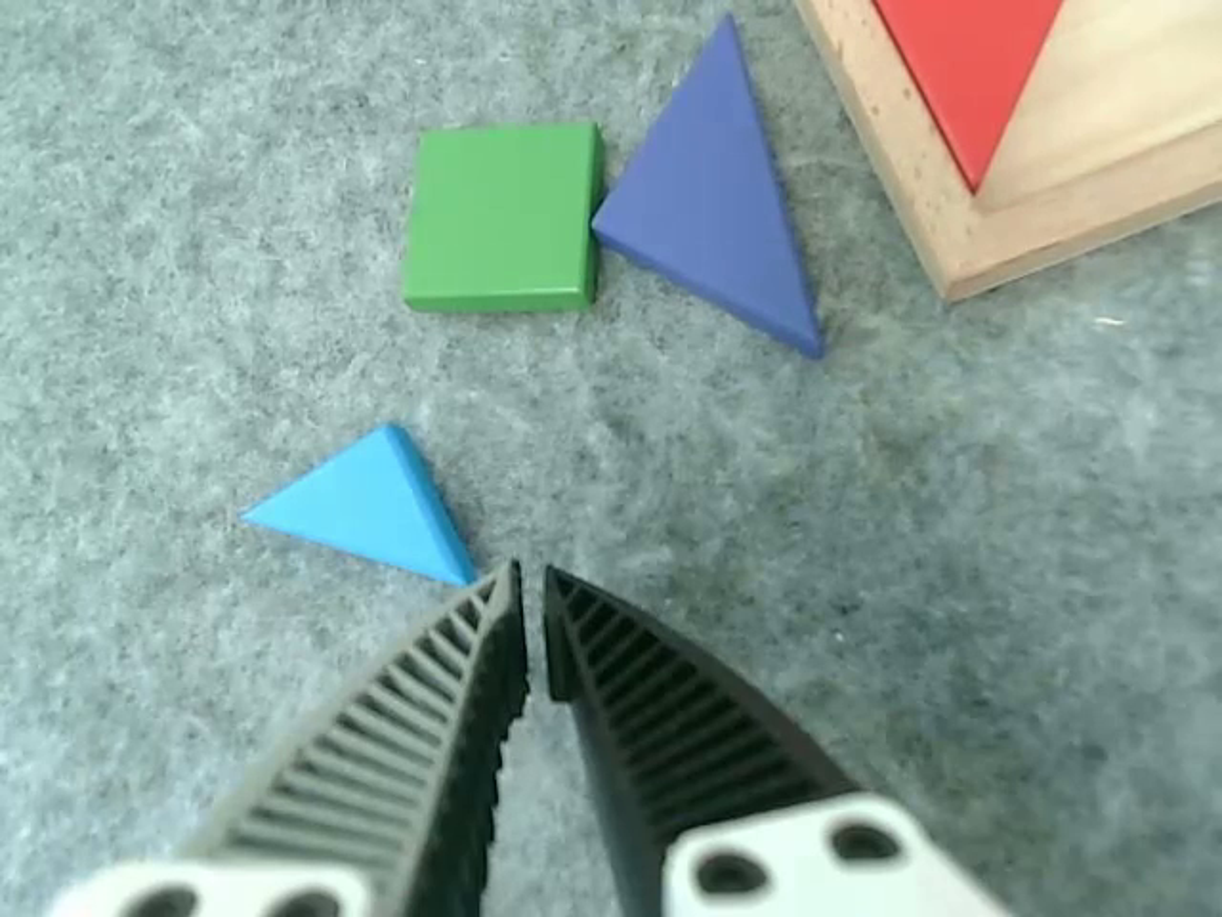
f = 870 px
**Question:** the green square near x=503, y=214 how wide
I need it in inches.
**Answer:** 1.5 in.

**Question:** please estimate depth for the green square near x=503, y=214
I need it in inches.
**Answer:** 6.9 in.

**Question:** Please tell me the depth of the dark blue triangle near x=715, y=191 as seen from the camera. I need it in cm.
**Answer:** 16.6 cm.

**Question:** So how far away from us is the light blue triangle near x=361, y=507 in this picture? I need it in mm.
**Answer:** 168 mm.

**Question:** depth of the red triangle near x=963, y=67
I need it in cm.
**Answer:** 15.9 cm.

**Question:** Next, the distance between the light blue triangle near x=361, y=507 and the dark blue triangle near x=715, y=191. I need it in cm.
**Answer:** 9.1 cm.

